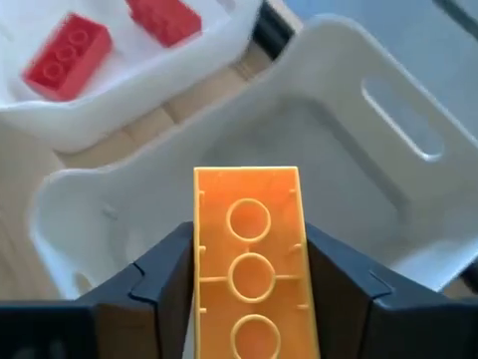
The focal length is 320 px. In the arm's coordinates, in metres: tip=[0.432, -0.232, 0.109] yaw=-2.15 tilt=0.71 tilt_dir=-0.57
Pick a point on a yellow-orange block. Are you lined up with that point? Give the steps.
Yellow-orange block: pixel (250, 261)
Going straight down, the gripper lands at: (246, 235)
Gap right in the picture ≈ 0.000 m
Gap up in the picture ≈ -0.011 m
Picture right, in the arm's axes = (cos(yaw), sin(yaw)) = (cos(-2.15), sin(-2.15)) = (-0.547, -0.837)
Picture up, in the arm's axes = (-sin(yaw), cos(yaw)) = (0.837, -0.547)
Move = gap right × picture right + gap up × picture up = 0.000 × (-0.547, -0.837) + (-0.011) × (0.837, -0.547) = (-0.009, 0.006) m
Target = tip + move = (0.432, -0.232) + (-0.009, 0.006) = (0.423, -0.226) m
Distance to move = √((-0.009)² + 0.006²) = 0.011 m
Lined up (within 0.02 m)? 0.011 < 0.02, so yes
